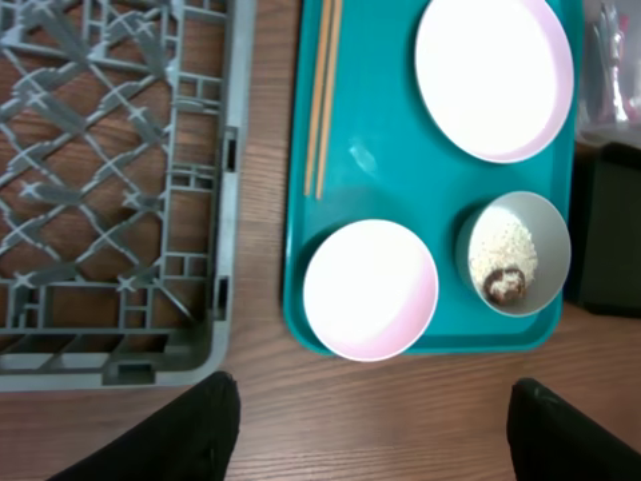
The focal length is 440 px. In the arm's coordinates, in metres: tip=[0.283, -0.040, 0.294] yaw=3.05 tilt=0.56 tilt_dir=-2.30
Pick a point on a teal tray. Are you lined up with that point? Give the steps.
Teal tray: pixel (405, 179)
Spot straight below the gripper: (252, 272)
Gap right in the image ≈ 0.142 m
Gap up in the image ≈ 0.088 m
Image right, in the arm's axes = (cos(yaw), sin(yaw)) = (cos(3.05), sin(3.05)) = (-0.996, 0.091)
Image up, in the arm's axes = (-sin(yaw), cos(yaw)) = (-0.091, -0.996)
Move = gap right × image right + gap up × image up = 0.142 × (-0.996, 0.091) + 0.088 × (-0.091, -0.996) = (-0.149, -0.075) m
New position = tip + move = (0.283, -0.040) + (-0.149, -0.075) = (0.134, -0.115) m
Length of the move = √((-0.149)² + (-0.075)²) = 0.167 m
Lined up (within 0.02 m)? 0.167 ≥ 0.02, so no
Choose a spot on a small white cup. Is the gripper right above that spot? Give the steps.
Small white cup: pixel (529, 206)
Spot straight below the gripper: (252, 272)
Gap right in the image ≈ 0.265 m
Gap up in the image ≈ 0.065 m
Image right, in the arm's axes = (cos(yaw), sin(yaw)) = (cos(3.05), sin(3.05)) = (-0.996, 0.091)
Image up, in the arm's axes = (-sin(yaw), cos(yaw)) = (-0.091, -0.996)
Move = gap right × image right + gap up × image up = 0.265 × (-0.996, 0.091) + 0.065 × (-0.091, -0.996) = (-0.270, -0.041) m
New position = tip + move = (0.283, -0.040) + (-0.270, -0.041) = (0.013, -0.081) m
Length of the move = √((-0.270)² + (-0.041)²) = 0.273 m
Lined up (within 0.02 m)? 0.273 ≥ 0.02, so no
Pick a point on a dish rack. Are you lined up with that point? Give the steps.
Dish rack: pixel (96, 311)
Spot straight below the gripper: (252, 272)
Gap right in the image ≈ -0.117 m
Gap up in the image ≈ -0.027 m
Image right, in the arm's axes = (cos(yaw), sin(yaw)) = (cos(3.05), sin(3.05)) = (-0.996, 0.091)
Image up, in the arm's axes = (-sin(yaw), cos(yaw)) = (-0.091, -0.996)
Move = gap right × image right + gap up × image up = -0.117 × (-0.996, 0.091) + (-0.027) × (-0.091, -0.996) = (0.119, 0.016) m
New position = tip + move = (0.283, -0.040) + (0.119, 0.016) = (0.402, -0.024) m
Length of the move = √(0.119² + 0.016²) = 0.120 m
Lined up (within 0.02 m)? 0.120 ≥ 0.02, so no
